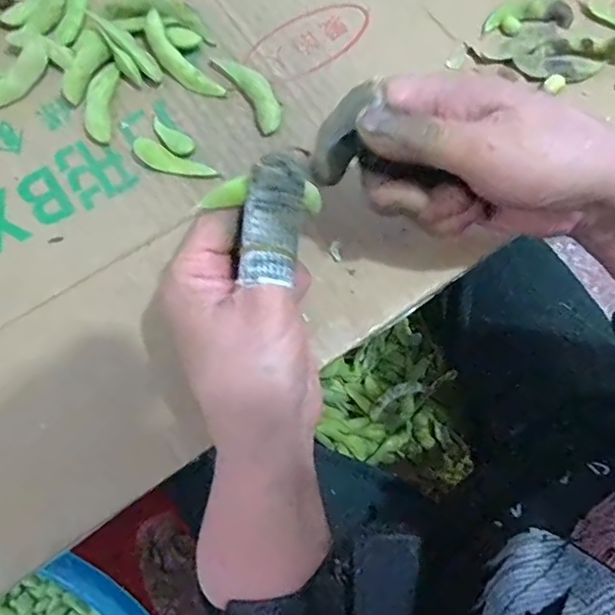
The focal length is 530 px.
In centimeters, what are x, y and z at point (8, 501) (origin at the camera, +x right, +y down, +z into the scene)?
(-14.3, 9.3, 25.4)

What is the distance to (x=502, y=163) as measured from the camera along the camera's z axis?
215 millimetres

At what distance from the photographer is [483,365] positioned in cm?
52.3

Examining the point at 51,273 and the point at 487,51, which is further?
the point at 487,51

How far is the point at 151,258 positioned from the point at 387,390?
308mm

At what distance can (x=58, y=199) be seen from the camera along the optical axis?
308 mm

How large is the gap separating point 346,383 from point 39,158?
0.34 m

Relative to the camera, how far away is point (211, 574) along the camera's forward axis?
229mm

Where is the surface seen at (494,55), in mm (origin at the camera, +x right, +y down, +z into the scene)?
(122, -164, 345)

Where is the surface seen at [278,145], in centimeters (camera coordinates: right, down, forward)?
(-1.8, -10.0, 32.7)

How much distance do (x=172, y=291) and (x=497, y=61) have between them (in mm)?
264

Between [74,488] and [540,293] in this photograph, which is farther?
[540,293]

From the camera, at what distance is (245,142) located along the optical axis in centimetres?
32.6

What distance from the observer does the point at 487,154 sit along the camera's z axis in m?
0.21

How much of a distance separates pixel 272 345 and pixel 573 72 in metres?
0.28

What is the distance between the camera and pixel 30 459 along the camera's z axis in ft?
0.86

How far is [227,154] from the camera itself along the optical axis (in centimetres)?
32.1

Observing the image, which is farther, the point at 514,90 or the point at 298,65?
the point at 298,65

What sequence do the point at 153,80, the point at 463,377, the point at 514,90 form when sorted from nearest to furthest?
the point at 514,90 → the point at 153,80 → the point at 463,377

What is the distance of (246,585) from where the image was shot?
22.4cm

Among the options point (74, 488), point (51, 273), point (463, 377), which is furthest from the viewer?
point (463, 377)

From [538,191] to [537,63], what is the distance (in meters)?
0.17

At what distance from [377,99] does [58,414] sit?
0.22m
